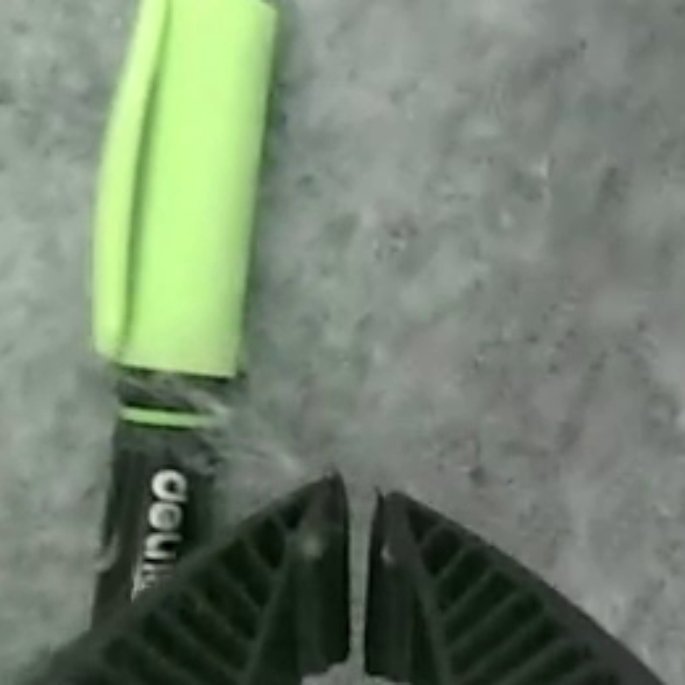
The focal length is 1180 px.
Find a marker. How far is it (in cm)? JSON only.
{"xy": [192, 101], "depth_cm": 11.7}
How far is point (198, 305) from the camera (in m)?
0.117
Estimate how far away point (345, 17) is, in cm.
13.1
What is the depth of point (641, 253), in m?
0.140
